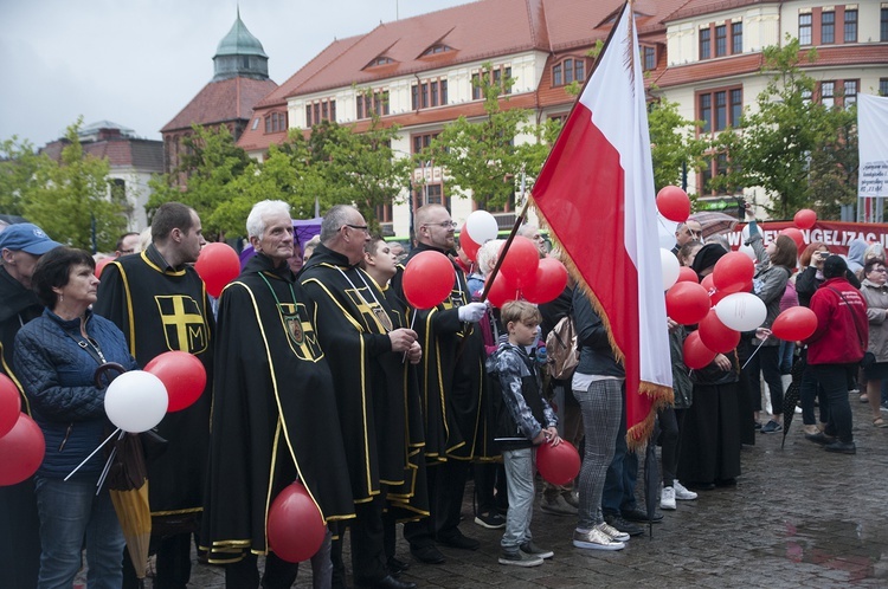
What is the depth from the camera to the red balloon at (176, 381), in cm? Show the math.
Edge pixels: (163, 353), (192, 405)
Actual size across the line of sight ≈ 28.0 cm
Apparent size = √((192 - 163)² + (405 - 353)²) = 60 px
Focal length ≈ 1060 px
Distance = focal length × actual size / apparent size = 1060 × 28.0 / 60 = 494.7 cm
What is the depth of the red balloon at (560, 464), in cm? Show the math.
Edge pixels: (559, 437), (559, 486)
Actual size across the line of sight ≈ 31.6 cm
Apparent size = 486 - 437 = 49 px
Distance = focal length × actual size / apparent size = 1060 × 31.6 / 49 = 683.6 cm
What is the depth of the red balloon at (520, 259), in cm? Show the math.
Edge pixels: (532, 242), (514, 287)
Actual size across the line of sight ≈ 31.7 cm
Apparent size = √((532 - 514)² + (287 - 242)²) = 48 px
Distance = focal length × actual size / apparent size = 1060 × 31.7 / 48 = 700.0 cm
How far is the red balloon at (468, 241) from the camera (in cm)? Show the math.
Edge pixels: (460, 232), (477, 261)
Actual size across the line of sight ≈ 27.9 cm
Apparent size = √((477 - 460)² + (261 - 232)²) = 34 px
Distance = focal length × actual size / apparent size = 1060 × 27.9 / 34 = 869.8 cm
